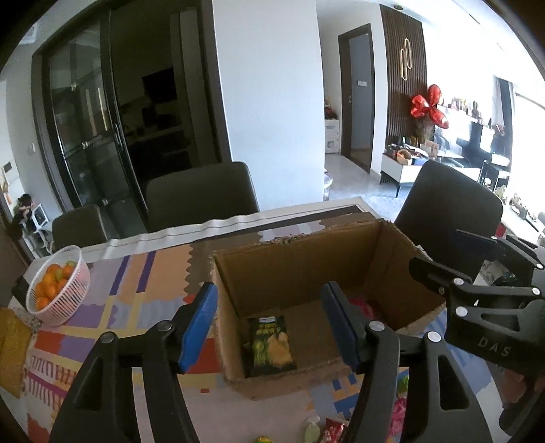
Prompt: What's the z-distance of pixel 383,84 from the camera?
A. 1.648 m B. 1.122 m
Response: A.

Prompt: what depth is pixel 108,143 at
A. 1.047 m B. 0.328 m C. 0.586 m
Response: A.

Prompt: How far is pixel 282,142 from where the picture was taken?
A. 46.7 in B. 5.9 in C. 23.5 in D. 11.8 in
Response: A.

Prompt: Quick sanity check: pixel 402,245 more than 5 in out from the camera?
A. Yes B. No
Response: A.

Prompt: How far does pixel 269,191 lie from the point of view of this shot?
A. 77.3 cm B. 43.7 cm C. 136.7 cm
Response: C.

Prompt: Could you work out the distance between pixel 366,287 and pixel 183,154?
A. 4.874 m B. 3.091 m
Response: B.

